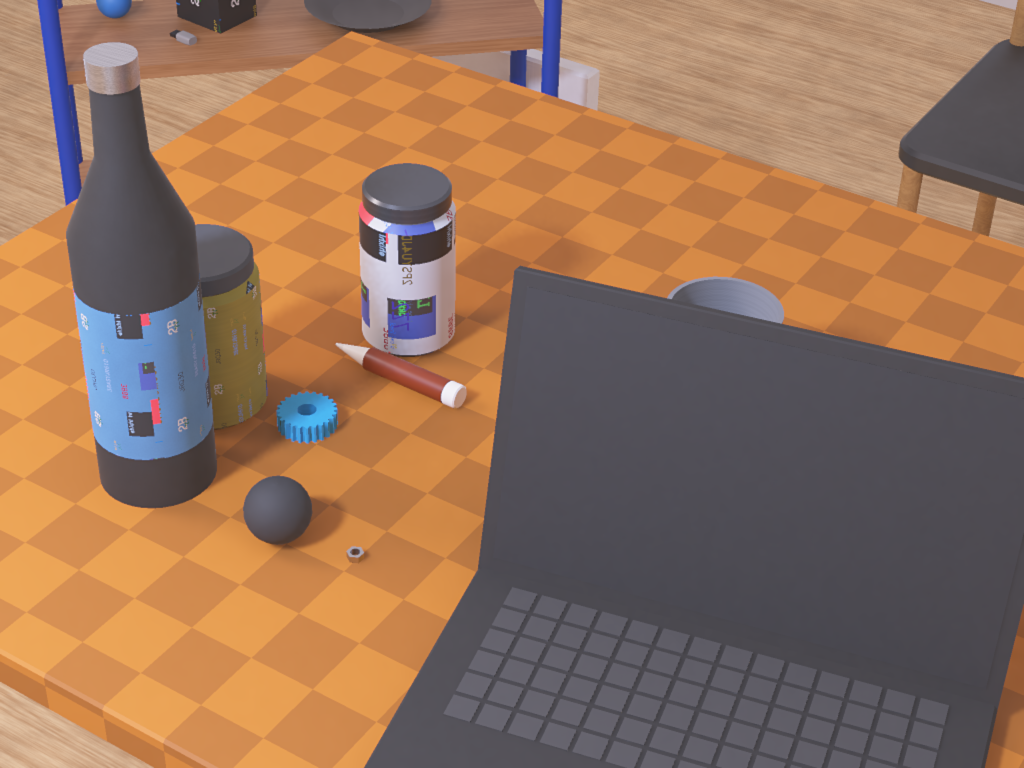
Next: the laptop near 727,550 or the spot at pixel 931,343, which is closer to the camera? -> laptop near 727,550
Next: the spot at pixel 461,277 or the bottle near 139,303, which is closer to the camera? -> bottle near 139,303
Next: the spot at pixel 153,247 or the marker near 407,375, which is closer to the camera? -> spot at pixel 153,247
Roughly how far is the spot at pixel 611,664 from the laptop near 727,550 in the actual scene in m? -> 0.094
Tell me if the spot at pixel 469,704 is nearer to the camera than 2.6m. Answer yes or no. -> yes
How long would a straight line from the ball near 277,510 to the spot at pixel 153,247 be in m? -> 0.179
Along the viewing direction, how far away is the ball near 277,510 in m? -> 1.149
